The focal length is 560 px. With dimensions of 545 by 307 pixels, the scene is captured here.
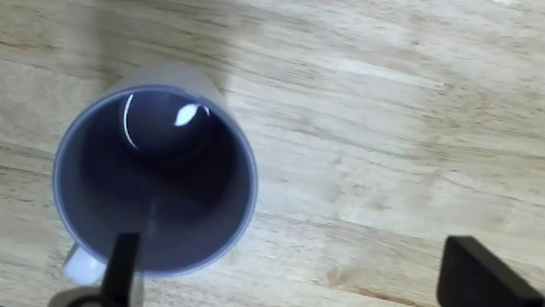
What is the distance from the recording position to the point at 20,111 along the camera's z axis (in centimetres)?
32.7

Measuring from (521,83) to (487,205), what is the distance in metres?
0.080

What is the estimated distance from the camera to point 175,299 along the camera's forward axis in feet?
1.251

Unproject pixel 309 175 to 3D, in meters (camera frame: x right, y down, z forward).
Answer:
(0.023, 0.014, 0.367)

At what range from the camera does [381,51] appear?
34.9 cm

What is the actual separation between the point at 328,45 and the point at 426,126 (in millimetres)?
82

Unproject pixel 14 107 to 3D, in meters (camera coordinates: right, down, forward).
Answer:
(-0.159, -0.029, 0.326)

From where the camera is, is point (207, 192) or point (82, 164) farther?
point (207, 192)

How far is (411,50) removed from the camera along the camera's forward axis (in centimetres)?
35.1

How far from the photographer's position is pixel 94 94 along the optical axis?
331 mm

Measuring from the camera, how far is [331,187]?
37.1 cm

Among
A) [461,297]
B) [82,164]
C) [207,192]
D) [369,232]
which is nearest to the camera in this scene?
[461,297]

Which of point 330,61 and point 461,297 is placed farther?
point 330,61

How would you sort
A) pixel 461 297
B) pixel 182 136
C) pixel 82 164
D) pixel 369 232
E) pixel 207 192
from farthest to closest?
pixel 369 232, pixel 182 136, pixel 207 192, pixel 82 164, pixel 461 297

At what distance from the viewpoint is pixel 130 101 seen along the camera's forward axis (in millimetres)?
331

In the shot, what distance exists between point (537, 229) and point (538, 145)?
6.0 centimetres

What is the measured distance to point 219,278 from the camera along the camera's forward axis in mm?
381

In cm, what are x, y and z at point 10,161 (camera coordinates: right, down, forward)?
(-16.7, 0.4, 33.6)

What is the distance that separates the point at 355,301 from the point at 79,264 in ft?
0.710

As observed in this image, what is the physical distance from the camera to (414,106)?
0.362 m

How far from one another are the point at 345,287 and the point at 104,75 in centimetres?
21.8

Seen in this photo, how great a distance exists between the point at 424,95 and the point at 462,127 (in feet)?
0.110

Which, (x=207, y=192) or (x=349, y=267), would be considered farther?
(x=349, y=267)
